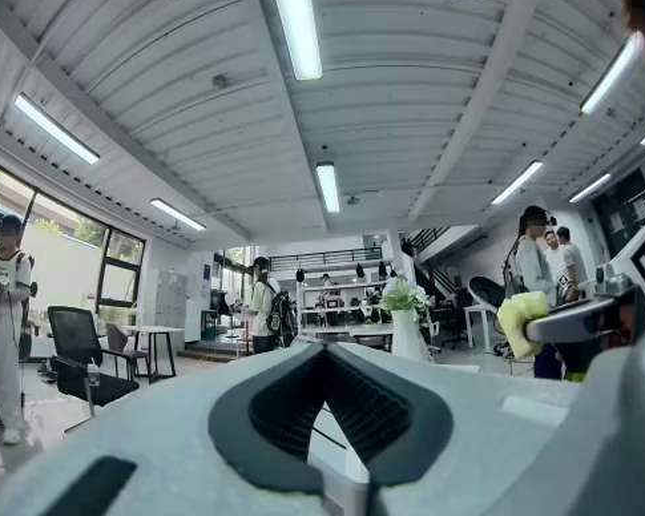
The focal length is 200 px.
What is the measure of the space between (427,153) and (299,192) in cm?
203.5

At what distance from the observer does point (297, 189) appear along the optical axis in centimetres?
307.9

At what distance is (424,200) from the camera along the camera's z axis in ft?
11.366

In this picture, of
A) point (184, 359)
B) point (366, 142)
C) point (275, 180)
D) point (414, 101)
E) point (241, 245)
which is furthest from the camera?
point (241, 245)

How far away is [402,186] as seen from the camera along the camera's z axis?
3140 millimetres

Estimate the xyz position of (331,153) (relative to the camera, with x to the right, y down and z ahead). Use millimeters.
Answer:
(120, -1349, 2392)

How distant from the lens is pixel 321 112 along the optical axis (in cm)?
177.0

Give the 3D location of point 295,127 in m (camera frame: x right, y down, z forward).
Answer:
(-0.262, -1.275, 1.720)

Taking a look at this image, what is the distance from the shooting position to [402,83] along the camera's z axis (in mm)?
1430

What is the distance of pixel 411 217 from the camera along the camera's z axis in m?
4.249

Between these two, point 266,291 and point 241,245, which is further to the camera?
point 241,245

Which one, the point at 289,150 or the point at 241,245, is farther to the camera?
the point at 241,245

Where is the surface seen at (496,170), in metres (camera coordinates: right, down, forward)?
(3.024, -1.468, 2.630)

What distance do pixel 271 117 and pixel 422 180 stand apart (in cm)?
254.6

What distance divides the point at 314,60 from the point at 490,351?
439.0 centimetres

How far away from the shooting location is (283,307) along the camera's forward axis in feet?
6.675

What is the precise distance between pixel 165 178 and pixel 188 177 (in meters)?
0.345

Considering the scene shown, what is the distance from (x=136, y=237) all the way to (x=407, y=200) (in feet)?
18.884

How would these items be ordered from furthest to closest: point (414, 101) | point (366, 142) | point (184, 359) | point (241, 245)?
point (241, 245), point (184, 359), point (366, 142), point (414, 101)

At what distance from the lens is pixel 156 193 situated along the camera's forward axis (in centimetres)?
270.0

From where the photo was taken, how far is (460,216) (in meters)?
4.183

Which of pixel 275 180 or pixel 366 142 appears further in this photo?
pixel 275 180

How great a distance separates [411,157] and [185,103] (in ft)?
9.254
